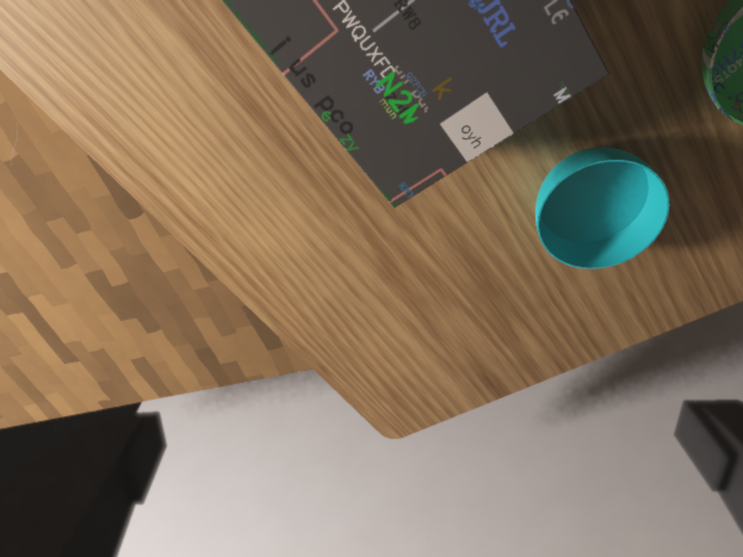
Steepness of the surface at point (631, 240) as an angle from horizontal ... 81 degrees
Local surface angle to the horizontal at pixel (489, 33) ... 0 degrees
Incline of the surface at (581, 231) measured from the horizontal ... 0 degrees
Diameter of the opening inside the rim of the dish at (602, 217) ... 8 centimeters
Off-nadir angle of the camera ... 37 degrees
